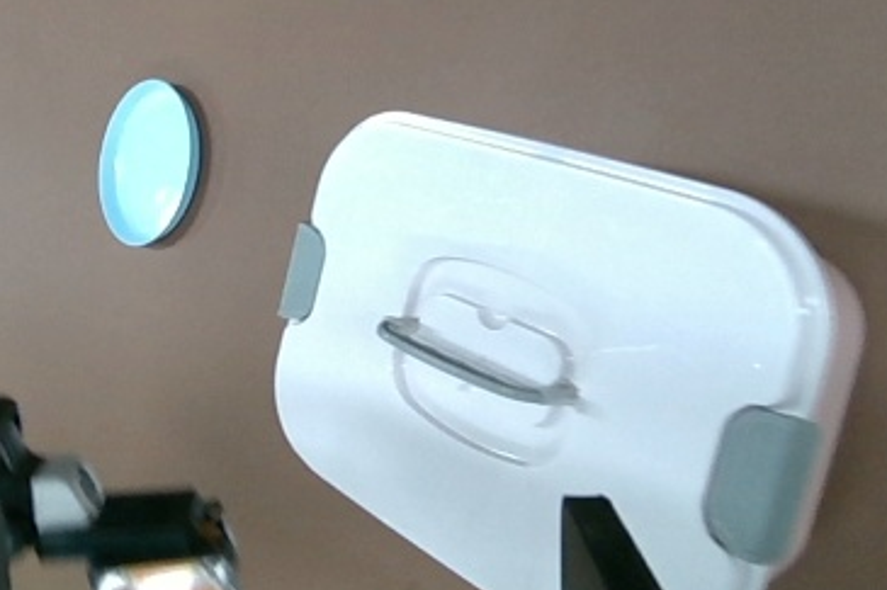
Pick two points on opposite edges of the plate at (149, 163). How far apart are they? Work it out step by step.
Actual span ≈ 18.2 cm
Opposite edges: (150, 81), (150, 241)
Span in pixels = 241 - 81 = 160 px
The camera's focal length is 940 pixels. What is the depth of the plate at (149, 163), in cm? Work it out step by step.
Depth = focal length * actual span / span in pixels = 940 * 18.2 / 160 = 106.9 cm
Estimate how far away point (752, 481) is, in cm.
40.5
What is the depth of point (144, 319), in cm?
105.4
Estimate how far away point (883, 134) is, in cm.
52.7
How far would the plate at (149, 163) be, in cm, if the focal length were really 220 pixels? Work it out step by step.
Depth = focal length * actual span / span in pixels = 220 * 18.2 / 160 = 25.0 cm
